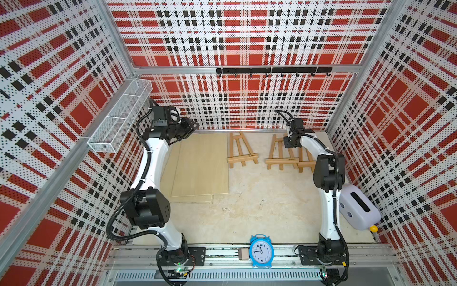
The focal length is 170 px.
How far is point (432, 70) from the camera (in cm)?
60.1
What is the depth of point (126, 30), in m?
0.786
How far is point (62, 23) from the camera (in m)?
0.567
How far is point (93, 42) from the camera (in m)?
0.689
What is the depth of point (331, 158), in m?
0.656
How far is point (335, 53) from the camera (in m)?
0.869
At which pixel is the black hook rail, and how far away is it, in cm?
(250, 71), 90.1 cm
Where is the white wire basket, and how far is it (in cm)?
(108, 137), 69.4 cm
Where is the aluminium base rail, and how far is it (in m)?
(223, 268), 0.724 m
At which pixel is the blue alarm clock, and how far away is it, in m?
(262, 249), 0.744 m
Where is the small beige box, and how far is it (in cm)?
(243, 253), 74.2 cm
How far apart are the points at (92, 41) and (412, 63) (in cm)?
124.3
